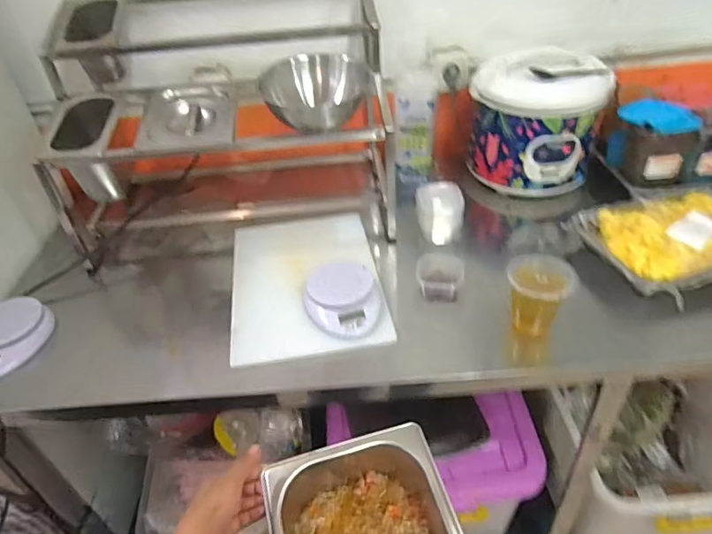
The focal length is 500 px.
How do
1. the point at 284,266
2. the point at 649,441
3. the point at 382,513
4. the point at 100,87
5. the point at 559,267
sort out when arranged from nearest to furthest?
the point at 382,513 < the point at 559,267 < the point at 284,266 < the point at 100,87 < the point at 649,441

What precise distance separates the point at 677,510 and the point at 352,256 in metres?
0.755

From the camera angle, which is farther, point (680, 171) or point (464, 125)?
point (464, 125)

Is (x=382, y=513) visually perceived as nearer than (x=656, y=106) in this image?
Yes

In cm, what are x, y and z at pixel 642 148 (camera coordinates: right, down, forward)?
(54.0, -22.2, 94.7)

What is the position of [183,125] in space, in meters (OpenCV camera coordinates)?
(-0.293, -0.239, 0.852)

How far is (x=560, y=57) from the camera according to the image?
1.002 meters

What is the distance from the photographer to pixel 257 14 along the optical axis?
1023 mm

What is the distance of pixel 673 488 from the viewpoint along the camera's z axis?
1.090 metres

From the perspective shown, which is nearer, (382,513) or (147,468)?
(382,513)

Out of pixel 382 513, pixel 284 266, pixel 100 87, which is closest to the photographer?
pixel 382 513

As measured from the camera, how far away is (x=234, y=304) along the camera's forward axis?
32.64 inches

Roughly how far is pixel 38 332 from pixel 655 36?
54.18 inches

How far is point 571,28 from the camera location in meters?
1.112

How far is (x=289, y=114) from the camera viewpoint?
0.831m

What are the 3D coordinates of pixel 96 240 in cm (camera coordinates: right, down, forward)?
(-49.0, -4.9, 94.9)

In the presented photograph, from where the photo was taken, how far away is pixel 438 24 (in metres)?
1.056

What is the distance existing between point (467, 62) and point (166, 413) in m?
0.989

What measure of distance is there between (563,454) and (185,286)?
92.9cm

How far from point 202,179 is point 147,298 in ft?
0.913

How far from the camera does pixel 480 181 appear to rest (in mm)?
1074

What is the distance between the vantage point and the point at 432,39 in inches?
41.42

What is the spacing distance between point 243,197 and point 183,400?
1.516ft
